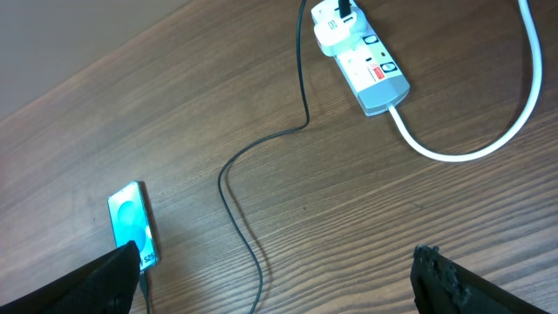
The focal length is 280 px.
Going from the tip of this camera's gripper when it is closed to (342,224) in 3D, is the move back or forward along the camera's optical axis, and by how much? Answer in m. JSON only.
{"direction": "forward", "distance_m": 0.265}

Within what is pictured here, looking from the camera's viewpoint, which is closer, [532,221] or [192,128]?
[532,221]

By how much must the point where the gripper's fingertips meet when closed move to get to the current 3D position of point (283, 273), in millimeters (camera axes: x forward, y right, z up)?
(268, 10, -116)

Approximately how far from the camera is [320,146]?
0.402 metres

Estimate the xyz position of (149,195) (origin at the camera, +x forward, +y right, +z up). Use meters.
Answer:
(0.468, -0.210, -0.066)

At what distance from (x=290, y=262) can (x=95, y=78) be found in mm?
574

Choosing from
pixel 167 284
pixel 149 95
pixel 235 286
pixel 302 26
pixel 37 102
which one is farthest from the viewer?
pixel 37 102

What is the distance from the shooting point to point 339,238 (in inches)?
13.99

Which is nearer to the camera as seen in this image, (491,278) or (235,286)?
(491,278)

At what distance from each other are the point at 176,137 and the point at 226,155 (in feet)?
0.355

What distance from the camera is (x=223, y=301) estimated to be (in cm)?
37.6

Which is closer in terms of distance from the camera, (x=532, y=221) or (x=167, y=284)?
(x=532, y=221)

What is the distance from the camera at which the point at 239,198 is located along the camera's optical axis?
1.364 ft

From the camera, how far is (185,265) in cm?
40.9

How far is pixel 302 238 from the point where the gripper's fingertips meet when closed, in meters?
0.286

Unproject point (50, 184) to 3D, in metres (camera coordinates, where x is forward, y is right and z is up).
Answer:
(0.554, -0.447, -0.056)

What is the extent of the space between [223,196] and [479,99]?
36.8 centimetres

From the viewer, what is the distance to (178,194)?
450mm

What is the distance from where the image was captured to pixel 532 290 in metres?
0.283

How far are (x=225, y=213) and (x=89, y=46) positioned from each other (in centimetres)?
49.2

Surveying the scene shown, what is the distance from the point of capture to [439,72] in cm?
38.2

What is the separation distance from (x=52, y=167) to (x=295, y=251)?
1.732 ft

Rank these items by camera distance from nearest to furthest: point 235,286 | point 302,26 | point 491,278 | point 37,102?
point 491,278 → point 235,286 → point 302,26 → point 37,102

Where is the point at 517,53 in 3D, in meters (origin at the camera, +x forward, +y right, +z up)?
(0.358, 0.309, 0.131)

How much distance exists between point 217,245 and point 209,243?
0.043 feet

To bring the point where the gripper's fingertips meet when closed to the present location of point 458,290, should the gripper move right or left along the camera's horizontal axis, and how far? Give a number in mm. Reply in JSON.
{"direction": "right", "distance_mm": 47}

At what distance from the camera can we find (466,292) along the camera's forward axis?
0.226ft
